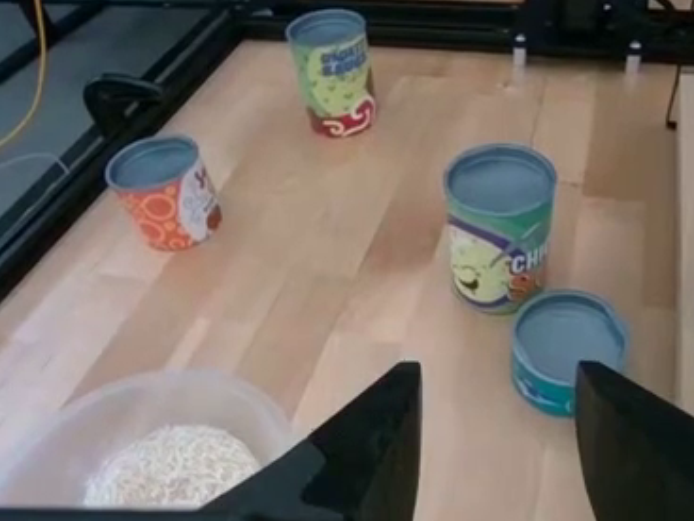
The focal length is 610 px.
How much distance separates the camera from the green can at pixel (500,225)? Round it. about 32 cm
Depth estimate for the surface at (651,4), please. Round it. about 58 cm
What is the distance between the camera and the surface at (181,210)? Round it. about 45 cm
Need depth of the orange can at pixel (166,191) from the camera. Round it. about 44 cm
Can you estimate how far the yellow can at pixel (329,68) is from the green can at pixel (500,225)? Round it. about 24 cm
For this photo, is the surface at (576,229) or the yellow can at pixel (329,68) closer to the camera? the surface at (576,229)
